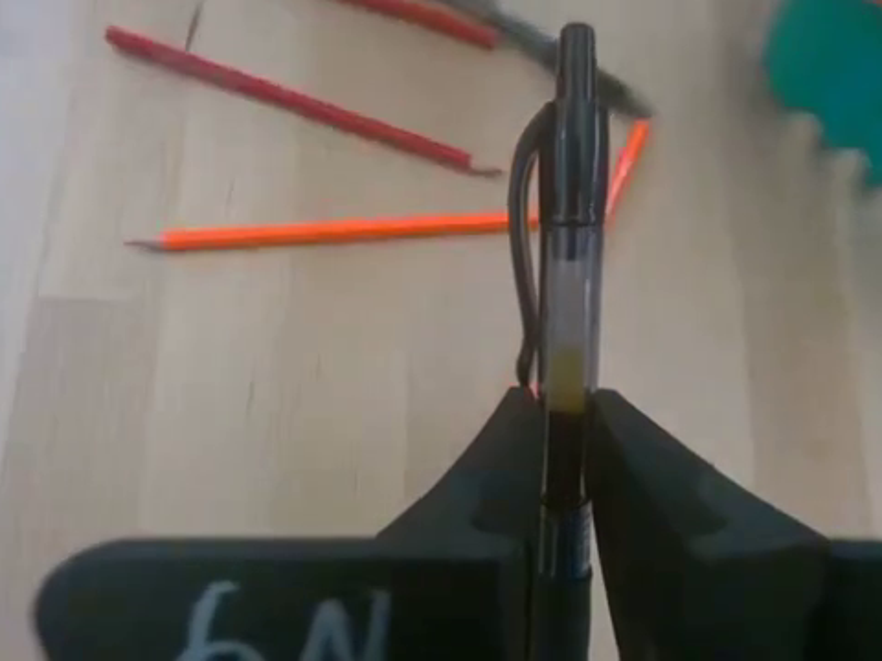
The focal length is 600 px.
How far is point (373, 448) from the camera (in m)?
0.226
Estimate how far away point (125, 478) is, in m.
0.214
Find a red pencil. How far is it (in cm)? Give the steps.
Position in the image: (135, 44)
Opposite edges: (107, 34), (495, 174)
Size in the image = √((495 - 107)² + (174 - 34)²) = 412 px
Real size ≈ 17.2 cm
Distance = focal length × real size / size in the image = 600 × 17.2 / 412 = 25.0 cm
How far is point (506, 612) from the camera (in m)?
0.043
